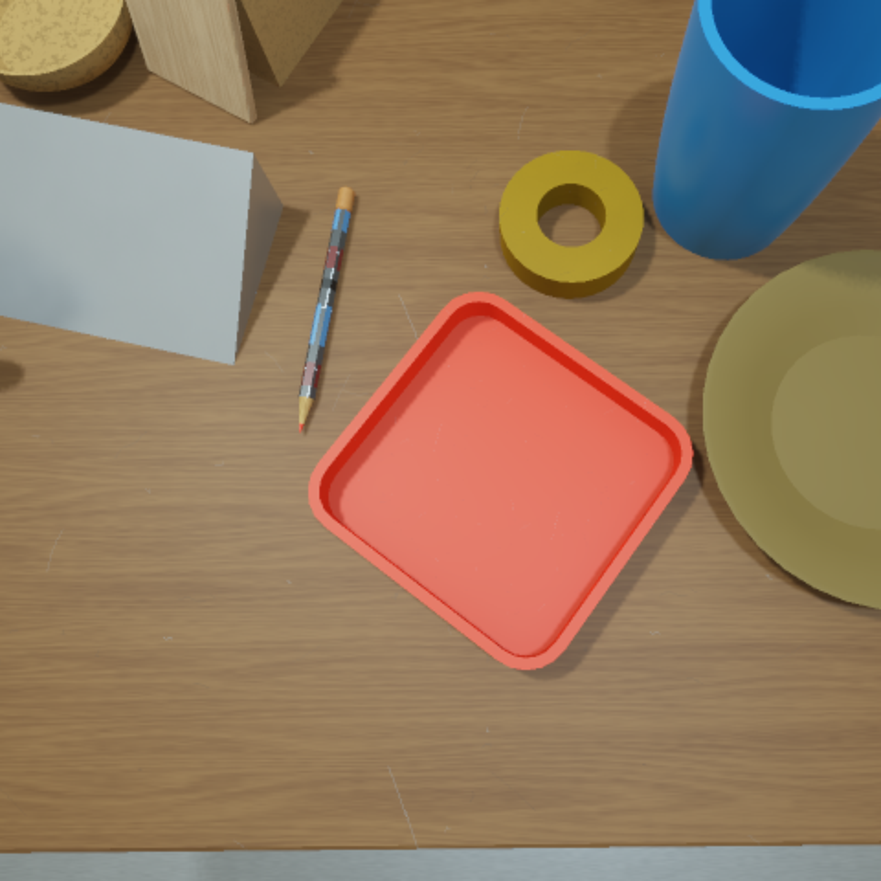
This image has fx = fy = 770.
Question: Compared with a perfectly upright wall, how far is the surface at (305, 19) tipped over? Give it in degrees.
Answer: Approximately 0°

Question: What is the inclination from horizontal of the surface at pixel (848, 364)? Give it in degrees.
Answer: Approximately 0°

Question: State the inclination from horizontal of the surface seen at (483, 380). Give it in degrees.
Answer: Approximately 0°

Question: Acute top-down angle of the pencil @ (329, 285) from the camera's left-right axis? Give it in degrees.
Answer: Approximately 81°

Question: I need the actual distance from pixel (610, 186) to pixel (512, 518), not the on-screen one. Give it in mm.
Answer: Approximately 159 mm

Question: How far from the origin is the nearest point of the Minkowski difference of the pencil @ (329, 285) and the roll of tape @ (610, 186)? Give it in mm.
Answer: Approximately 72 mm

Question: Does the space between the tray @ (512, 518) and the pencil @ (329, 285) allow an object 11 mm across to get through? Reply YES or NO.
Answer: YES

